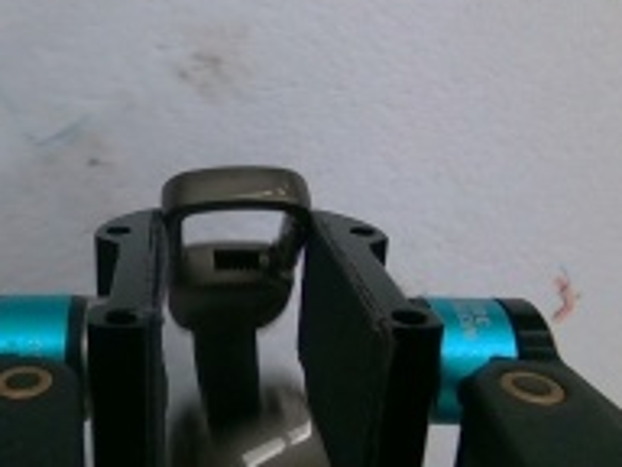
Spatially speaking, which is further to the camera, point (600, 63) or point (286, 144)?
point (600, 63)

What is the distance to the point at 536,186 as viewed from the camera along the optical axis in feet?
0.623

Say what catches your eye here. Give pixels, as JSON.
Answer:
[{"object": "dark watch", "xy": [231, 274]}]

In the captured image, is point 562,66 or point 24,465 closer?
point 24,465

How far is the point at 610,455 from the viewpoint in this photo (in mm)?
68

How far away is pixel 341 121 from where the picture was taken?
172 mm

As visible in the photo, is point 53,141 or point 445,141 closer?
point 53,141

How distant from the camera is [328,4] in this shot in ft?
0.557

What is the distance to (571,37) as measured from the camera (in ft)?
0.631

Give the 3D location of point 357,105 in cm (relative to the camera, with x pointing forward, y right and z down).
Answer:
(17.3, 1.0, -3.0)

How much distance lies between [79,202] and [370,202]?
69 millimetres

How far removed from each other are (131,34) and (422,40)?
0.071m

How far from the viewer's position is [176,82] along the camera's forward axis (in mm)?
158

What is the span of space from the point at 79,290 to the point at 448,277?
0.294 feet

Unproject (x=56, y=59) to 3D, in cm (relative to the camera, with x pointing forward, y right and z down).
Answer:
(14.8, -5.6, -3.8)

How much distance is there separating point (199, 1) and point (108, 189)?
0.157 feet

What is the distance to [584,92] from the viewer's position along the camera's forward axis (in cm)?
19.4

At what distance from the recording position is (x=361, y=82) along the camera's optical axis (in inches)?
6.82
